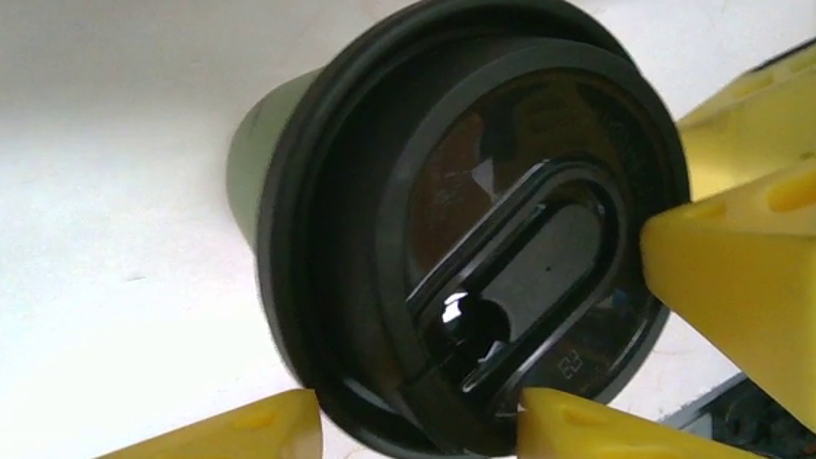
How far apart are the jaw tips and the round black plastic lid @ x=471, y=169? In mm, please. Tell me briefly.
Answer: The round black plastic lid @ x=471, y=169 sits 41mm from the gripper's fingertips.
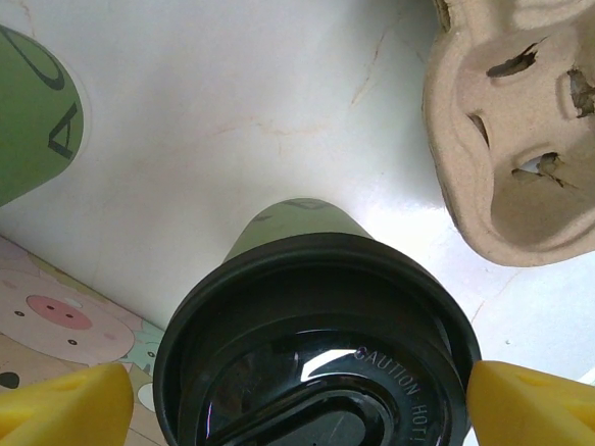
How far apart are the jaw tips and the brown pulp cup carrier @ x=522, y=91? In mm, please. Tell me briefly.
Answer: The brown pulp cup carrier @ x=522, y=91 sits 162mm from the gripper's fingertips.
